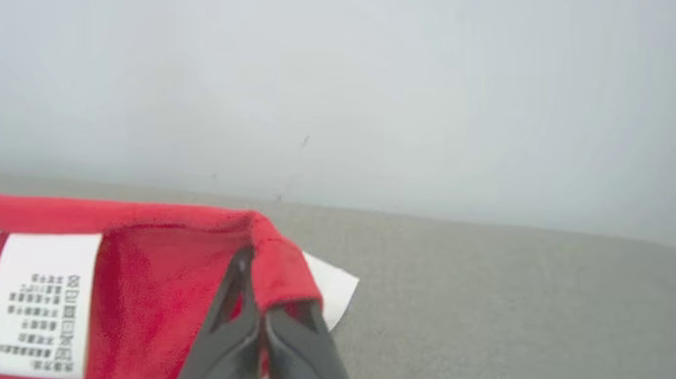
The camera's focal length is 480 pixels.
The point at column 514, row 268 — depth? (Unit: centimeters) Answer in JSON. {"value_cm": 41.4}
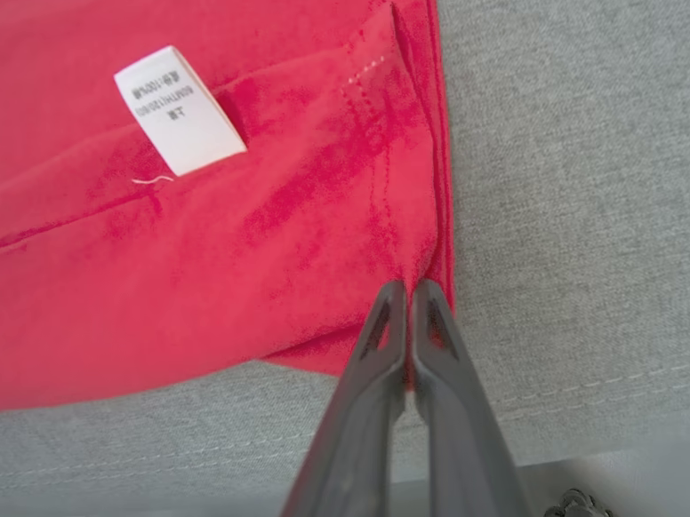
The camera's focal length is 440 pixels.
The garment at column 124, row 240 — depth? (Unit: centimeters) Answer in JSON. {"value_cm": 15.4}
